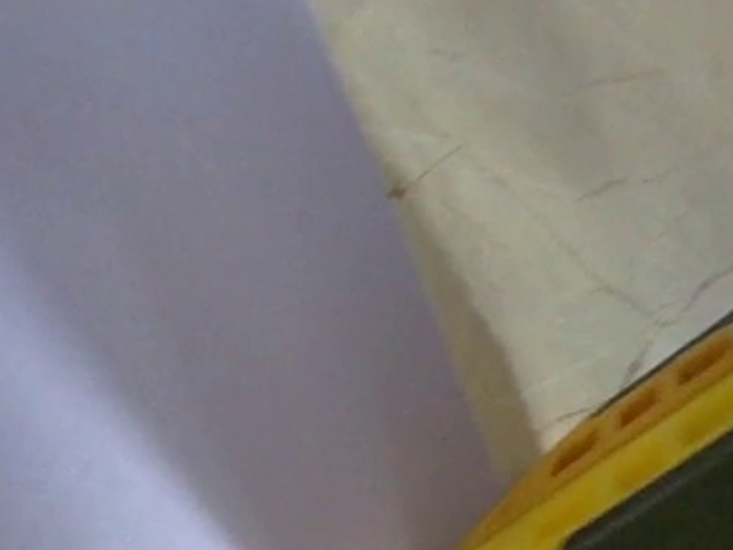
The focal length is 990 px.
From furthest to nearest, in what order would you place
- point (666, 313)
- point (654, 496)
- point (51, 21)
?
point (666, 313)
point (51, 21)
point (654, 496)

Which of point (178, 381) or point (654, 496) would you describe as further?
point (178, 381)

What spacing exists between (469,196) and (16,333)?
67 mm

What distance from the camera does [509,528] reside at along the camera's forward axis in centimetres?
13.2

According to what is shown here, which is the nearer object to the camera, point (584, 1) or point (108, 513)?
point (108, 513)

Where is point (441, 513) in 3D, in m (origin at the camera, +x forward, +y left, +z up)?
(0.144, -0.011, -0.036)

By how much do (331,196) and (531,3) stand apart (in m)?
0.050

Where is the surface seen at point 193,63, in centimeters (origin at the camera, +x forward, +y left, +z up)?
(13.2, 2.1, 2.6)

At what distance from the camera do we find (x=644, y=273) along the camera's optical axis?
169 millimetres

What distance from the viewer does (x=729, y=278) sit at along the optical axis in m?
0.180

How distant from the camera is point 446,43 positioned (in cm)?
15.2

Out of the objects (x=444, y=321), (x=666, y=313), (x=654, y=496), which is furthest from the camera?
(x=666, y=313)

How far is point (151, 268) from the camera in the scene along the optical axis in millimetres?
127

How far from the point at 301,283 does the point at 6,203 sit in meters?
0.037

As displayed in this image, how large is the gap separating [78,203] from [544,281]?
7.1 centimetres

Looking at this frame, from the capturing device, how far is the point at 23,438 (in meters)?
0.118

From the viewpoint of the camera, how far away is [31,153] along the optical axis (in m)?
0.122

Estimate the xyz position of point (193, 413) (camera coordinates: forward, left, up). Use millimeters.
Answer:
(127, 21, -18)

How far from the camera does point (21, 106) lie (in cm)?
12.1

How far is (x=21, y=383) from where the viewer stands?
11.8 centimetres

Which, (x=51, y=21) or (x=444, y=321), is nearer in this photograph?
(x=51, y=21)

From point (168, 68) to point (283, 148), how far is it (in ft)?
0.057
